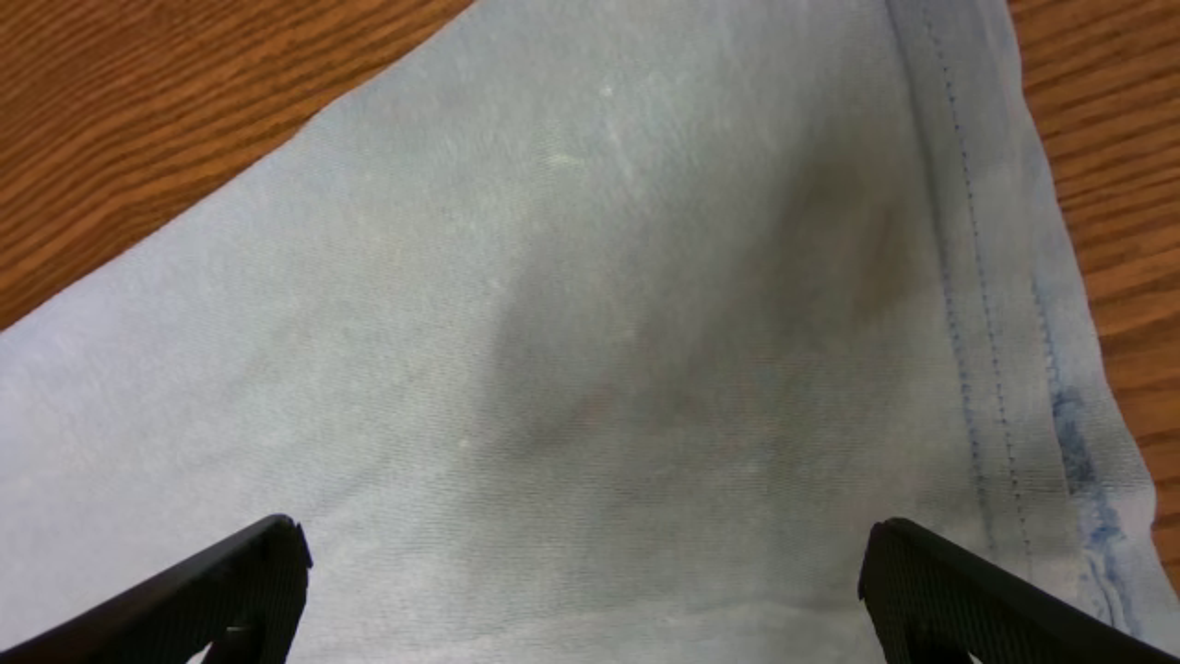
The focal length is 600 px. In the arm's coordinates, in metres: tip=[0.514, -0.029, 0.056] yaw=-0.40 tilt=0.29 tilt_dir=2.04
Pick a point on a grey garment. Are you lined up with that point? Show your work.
Grey garment: pixel (624, 316)
Going straight down, the gripper lands at: (637, 414)
Error right in the picture ~ -0.004 m
Error up in the picture ~ 0.024 m
Picture right, in the arm's axes = (cos(yaw), sin(yaw)) = (cos(-0.40), sin(-0.40)) = (0.921, -0.389)
Picture up, in the arm's axes = (-sin(yaw), cos(yaw)) = (0.389, 0.921)
Move = error right * picture right + error up * picture up = -0.004 * (0.921, -0.389) + 0.024 * (0.389, 0.921) = (0.006, 0.024) m
Goal = tip + move = (0.514, -0.029) + (0.006, 0.024) = (0.520, -0.005) m
Length of the move = sqrt(0.006**2 + 0.024**2) = 0.025 m
Lined up (within 0.02 m)? 0.025 >= 0.02, so no
